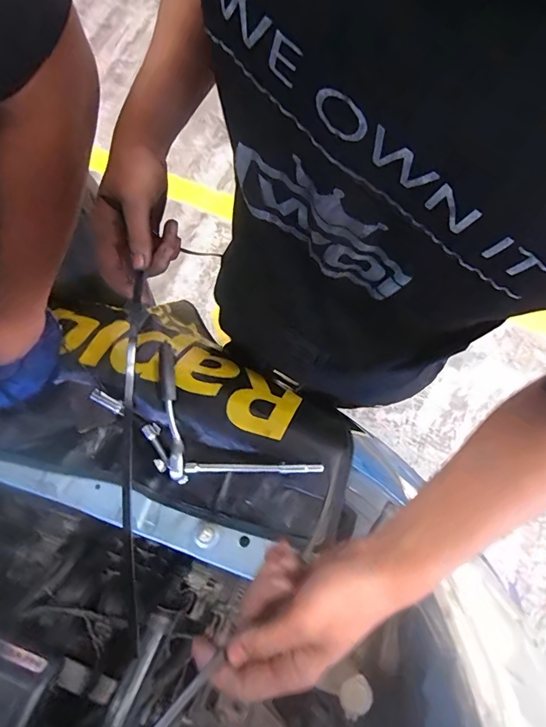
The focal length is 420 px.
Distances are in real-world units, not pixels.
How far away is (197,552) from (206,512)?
0.057 meters

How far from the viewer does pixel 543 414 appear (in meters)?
0.326

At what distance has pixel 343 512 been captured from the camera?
0.617m

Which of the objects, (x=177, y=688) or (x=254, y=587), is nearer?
(x=254, y=587)

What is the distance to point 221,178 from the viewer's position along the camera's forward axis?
64.17 inches

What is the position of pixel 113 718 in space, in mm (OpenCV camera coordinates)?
(-195, 433, 513)

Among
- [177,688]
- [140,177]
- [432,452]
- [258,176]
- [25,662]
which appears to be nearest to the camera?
[258,176]

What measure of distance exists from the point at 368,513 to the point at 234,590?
0.277 meters

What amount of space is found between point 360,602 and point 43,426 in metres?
0.550

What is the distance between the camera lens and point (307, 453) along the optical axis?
62.3cm

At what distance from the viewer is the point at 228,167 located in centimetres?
165.4

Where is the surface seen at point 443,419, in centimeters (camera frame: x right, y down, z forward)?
(57.3, 18.9, 141.4)

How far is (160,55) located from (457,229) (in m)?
0.323

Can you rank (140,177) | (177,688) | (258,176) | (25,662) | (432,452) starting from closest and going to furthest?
(258,176) → (140,177) → (25,662) → (177,688) → (432,452)

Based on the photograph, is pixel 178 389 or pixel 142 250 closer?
pixel 142 250

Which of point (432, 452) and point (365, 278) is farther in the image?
point (432, 452)

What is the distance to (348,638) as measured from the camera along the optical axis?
0.273 meters

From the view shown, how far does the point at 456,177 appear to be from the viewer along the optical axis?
8.63 inches

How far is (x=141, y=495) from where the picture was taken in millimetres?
603

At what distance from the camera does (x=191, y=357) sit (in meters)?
0.675

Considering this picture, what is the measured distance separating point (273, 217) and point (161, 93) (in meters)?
0.181

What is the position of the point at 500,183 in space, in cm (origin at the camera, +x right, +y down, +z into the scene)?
(11.5, -9.1, 21.4)

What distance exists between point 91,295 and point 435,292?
61.1 cm
